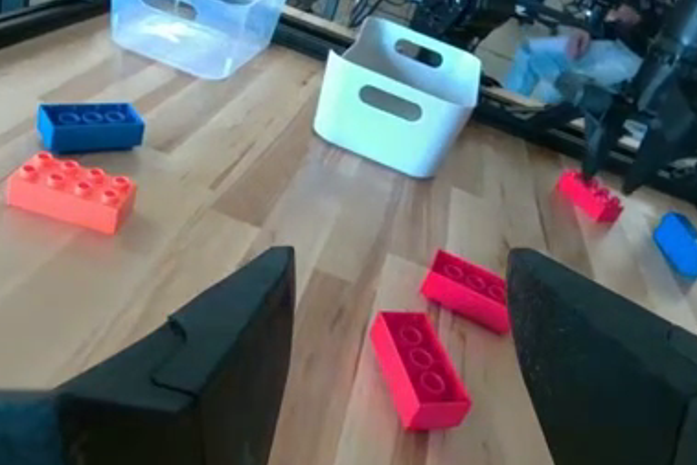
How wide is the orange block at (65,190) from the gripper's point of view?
Approximately 3.4 cm.

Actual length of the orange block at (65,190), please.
6.6 cm.

